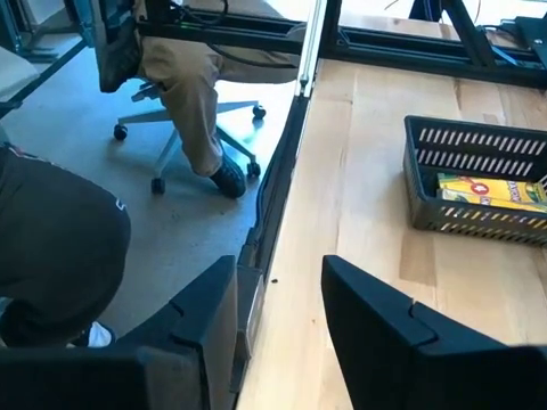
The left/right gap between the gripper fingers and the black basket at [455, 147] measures 18.9 cm right.
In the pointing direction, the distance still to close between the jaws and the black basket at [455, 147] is 26.4 cm.
